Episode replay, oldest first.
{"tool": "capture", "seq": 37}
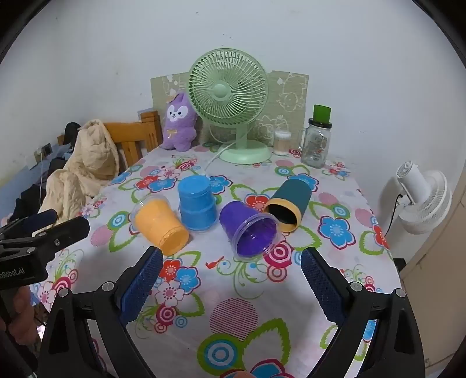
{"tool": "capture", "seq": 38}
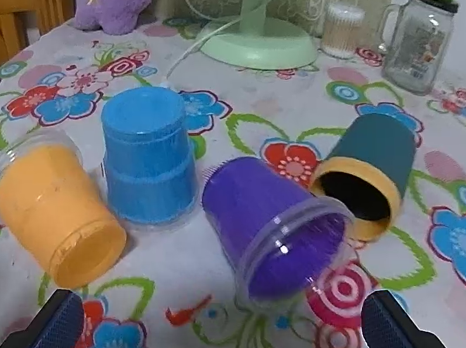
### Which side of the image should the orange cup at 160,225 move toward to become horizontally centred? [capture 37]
right

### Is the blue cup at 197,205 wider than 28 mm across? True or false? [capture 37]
true

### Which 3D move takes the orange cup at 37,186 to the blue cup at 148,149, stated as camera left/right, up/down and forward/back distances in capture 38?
right 62 mm; up 22 mm; forward 19 mm

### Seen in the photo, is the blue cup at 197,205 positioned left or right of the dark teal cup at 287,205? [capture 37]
left

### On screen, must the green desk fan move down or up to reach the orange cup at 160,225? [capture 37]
down

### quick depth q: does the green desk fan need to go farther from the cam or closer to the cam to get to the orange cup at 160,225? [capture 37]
closer

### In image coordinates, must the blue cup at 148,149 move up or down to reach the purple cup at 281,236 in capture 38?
down

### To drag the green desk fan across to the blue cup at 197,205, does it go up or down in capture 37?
down

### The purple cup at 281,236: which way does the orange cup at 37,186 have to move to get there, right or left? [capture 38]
right

